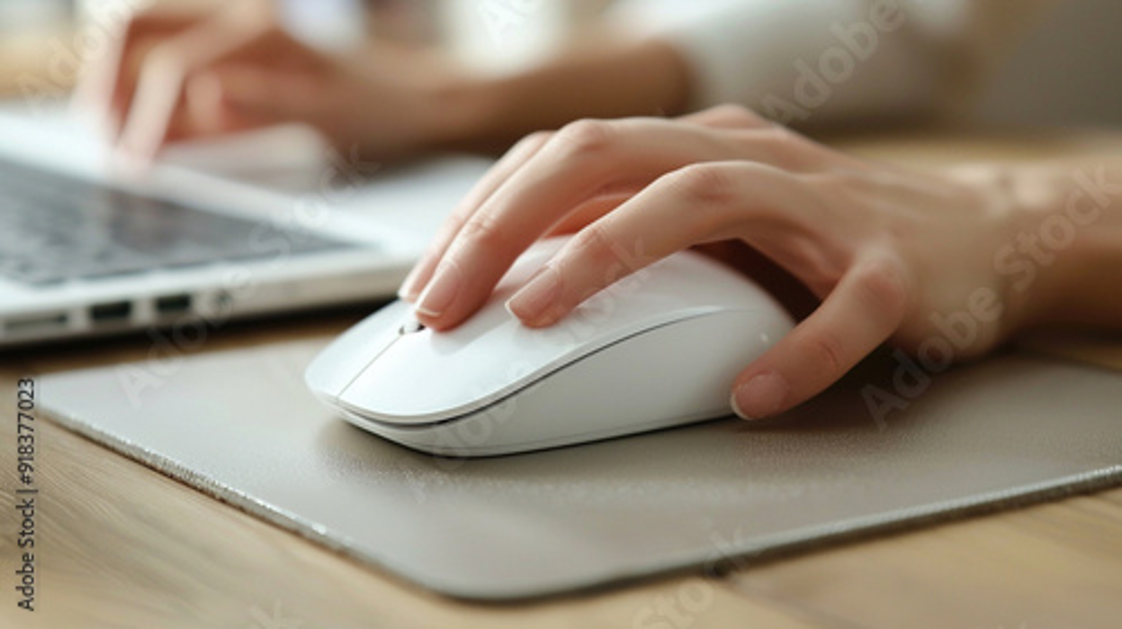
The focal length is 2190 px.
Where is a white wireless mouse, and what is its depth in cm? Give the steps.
Location: (553, 369)
Endpoints: (319, 396), (791, 324)
Apparent span = √((791 − 319)² + (396 − 324)²) = 477 px
True span ≈ 10.0 cm
Distance = focal length × true span / apparent span = 2190 × 10.0 / 477 = 45.9 cm
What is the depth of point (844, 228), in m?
0.50
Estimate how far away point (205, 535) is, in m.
0.42
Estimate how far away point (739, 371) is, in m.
0.47
